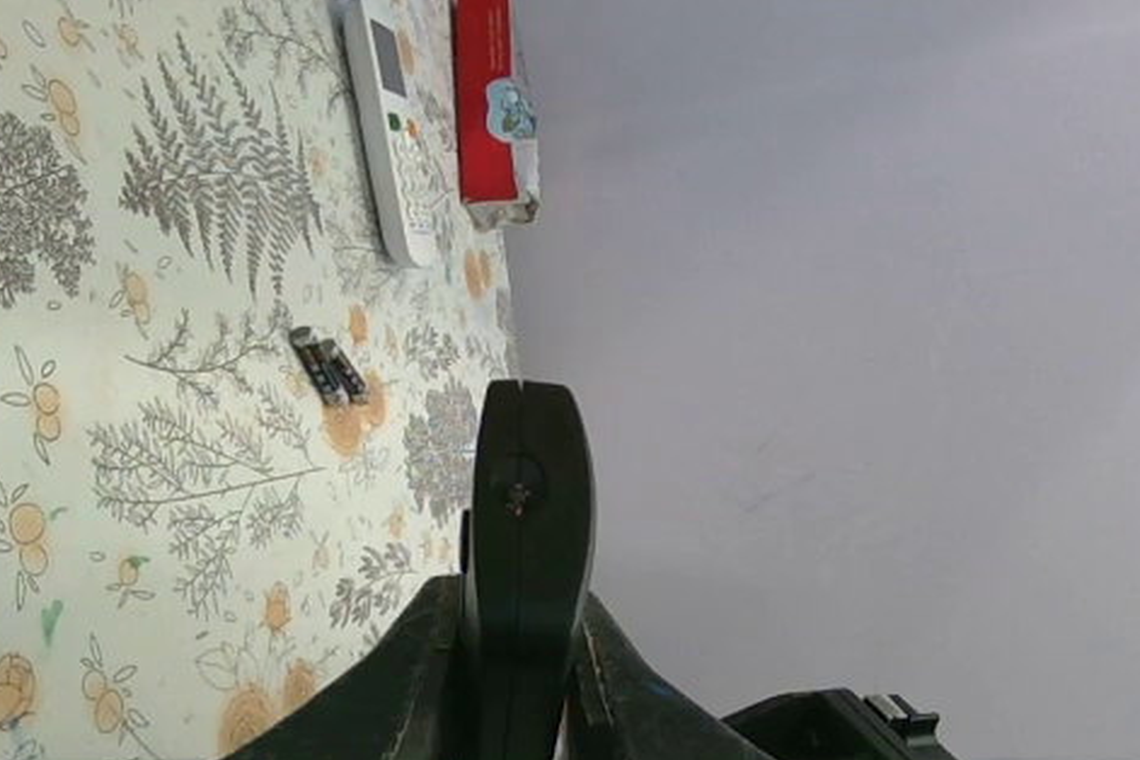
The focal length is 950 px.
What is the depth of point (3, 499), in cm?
24.5
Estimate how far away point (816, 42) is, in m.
0.791
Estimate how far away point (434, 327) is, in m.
0.606
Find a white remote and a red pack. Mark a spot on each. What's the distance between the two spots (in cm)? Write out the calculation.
White remote: at (407, 190), depth ≈ 52.0 cm
Red pack: at (499, 148), depth ≈ 70.4 cm
Gap in the image plane ≈ 10.0 cm
Depth gap = 70.4 − 52.0 = 18.4 cm
Straight-line distance = √(gap in the image plane² + depth gap²) = √(10.0² + 18.4²) = 20.9 cm
